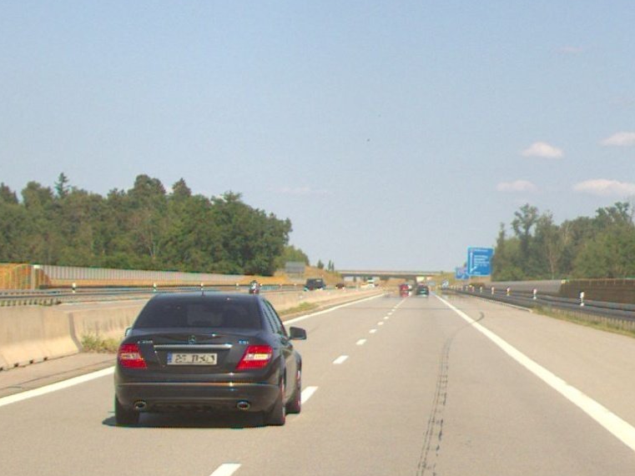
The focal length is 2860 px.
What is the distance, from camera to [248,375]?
2701 centimetres

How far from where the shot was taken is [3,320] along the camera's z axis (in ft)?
146

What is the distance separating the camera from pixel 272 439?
1033 inches

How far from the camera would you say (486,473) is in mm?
22044

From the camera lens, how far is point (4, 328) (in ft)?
146

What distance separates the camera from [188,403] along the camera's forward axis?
27.3 metres

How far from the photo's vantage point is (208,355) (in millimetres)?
27276

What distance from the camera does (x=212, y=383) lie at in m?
26.9

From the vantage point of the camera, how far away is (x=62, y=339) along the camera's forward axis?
51390 millimetres
